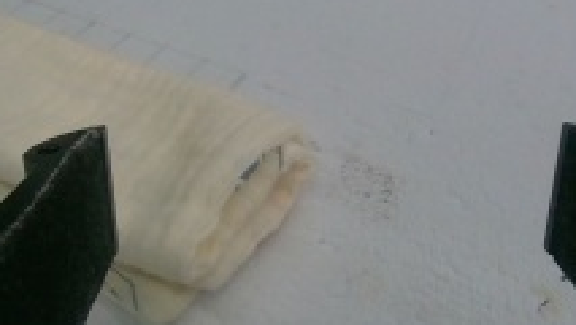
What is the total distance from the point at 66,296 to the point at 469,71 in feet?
0.657

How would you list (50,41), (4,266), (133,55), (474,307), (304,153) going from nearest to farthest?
(4,266), (474,307), (304,153), (50,41), (133,55)

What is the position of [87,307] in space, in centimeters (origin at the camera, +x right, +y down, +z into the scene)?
(-3.1, 2.2, 9.0)

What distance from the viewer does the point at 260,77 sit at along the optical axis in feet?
0.777

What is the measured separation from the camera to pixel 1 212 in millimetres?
71

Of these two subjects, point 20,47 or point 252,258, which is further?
point 20,47

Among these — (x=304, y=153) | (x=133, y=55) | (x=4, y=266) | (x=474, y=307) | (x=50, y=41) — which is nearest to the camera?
(x=4, y=266)

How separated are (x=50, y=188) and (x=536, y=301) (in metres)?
0.144

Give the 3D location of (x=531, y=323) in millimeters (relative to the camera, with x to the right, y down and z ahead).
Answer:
(68, 45, 167)

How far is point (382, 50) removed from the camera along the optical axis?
251mm

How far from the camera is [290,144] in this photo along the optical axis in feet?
0.590

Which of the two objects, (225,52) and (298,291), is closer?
(298,291)

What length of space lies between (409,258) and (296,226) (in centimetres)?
3.6

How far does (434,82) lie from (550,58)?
0.183 ft

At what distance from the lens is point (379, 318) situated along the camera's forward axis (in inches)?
6.57

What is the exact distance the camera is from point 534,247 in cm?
18.5

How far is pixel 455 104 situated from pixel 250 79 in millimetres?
81

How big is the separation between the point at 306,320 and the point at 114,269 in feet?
0.182

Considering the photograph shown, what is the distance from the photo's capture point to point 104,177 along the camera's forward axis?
0.321 ft

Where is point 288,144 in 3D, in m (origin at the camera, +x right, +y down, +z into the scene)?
(0.000, -0.005, 0.179)

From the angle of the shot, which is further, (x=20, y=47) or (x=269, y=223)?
(x=20, y=47)

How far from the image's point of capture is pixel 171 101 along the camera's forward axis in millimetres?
198

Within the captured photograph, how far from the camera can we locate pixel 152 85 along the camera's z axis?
8.11 inches
